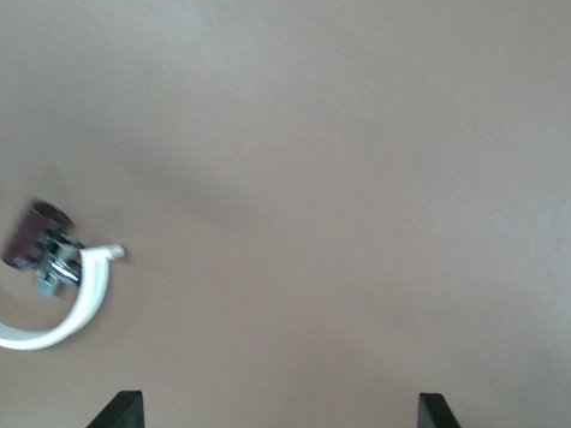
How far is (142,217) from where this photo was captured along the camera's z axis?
0.44 meters

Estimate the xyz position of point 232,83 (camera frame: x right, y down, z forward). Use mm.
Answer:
(-45, -112, 413)

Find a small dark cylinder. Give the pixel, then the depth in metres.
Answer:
(36,237), 0.427 metres

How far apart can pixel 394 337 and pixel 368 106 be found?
0.21 m

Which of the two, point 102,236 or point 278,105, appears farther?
point 102,236

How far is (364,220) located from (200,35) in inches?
8.41

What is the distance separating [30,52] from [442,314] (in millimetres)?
438

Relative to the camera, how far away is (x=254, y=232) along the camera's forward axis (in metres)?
0.42

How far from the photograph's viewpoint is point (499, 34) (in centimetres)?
37.9

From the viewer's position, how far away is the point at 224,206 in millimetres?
425

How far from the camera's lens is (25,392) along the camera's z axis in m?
0.47

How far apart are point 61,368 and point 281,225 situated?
26.6 cm

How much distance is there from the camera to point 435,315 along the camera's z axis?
0.41 m

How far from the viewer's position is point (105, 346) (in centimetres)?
45.6

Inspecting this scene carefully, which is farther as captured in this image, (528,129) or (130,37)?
(130,37)

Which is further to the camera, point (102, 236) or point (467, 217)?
point (102, 236)

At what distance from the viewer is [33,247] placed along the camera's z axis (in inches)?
16.90

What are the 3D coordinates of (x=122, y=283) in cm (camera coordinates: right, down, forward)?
(-15.5, 6.6, 44.6)

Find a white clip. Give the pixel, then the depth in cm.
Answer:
(22, 339), 44.8 cm
